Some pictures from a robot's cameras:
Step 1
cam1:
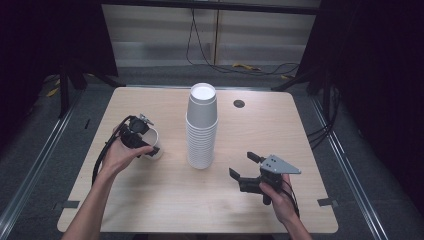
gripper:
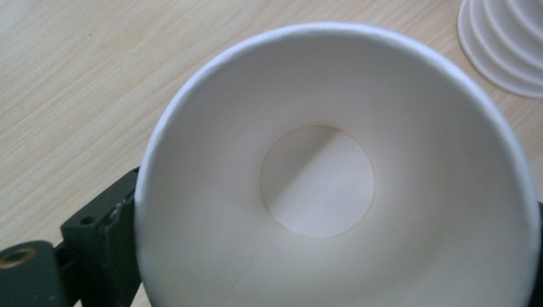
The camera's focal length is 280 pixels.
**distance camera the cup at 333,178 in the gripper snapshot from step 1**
4.9 inches.

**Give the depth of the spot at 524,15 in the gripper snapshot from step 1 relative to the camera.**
5.0 inches.

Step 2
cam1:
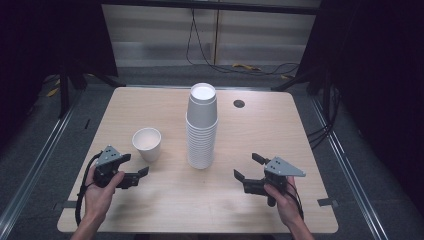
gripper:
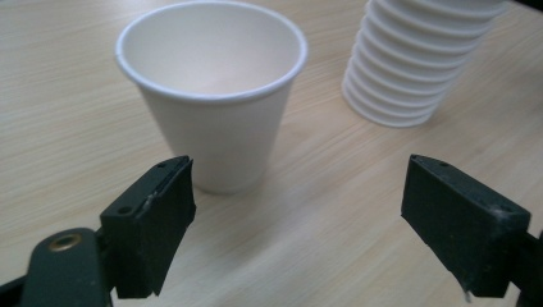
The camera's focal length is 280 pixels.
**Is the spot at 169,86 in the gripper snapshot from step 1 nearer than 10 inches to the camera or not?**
Yes.

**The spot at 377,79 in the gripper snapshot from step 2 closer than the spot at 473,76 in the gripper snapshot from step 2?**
Yes.

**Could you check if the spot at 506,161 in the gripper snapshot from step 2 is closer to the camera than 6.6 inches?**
No.

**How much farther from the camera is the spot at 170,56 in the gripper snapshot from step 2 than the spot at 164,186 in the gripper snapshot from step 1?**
3.7 inches.

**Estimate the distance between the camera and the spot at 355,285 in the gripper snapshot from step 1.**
3.3 inches.

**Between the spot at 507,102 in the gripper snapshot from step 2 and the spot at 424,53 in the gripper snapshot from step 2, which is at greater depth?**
The spot at 507,102 in the gripper snapshot from step 2.

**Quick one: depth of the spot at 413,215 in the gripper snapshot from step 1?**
3.3 inches.

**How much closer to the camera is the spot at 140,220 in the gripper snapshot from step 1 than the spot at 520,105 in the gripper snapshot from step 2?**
8.5 inches.

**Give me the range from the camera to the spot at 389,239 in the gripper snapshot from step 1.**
3.4 inches.

